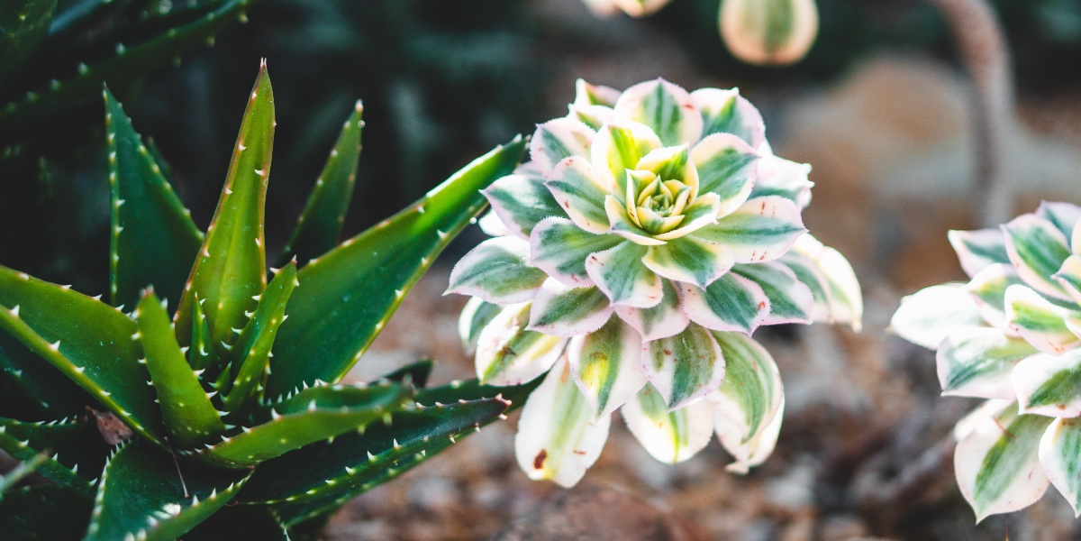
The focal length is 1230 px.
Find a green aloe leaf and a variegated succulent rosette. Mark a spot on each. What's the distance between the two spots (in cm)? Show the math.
Green aloe leaf: at (234, 229), depth ≈ 39.0 cm
Variegated succulent rosette: at (647, 277), depth ≈ 38.0 cm
Difference across the image ≈ 13.1 cm
Depth difference = 39.0 - 38.0 = 1.0 cm
Total distance = √(difference across the image² + depth difference²) = √(13.1² + 1.0²) = 13.1 cm
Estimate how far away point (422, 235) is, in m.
0.412
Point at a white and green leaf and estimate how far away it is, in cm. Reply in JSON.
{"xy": [747, 400], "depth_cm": 39.4}
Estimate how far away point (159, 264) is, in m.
0.423
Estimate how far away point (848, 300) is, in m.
0.424
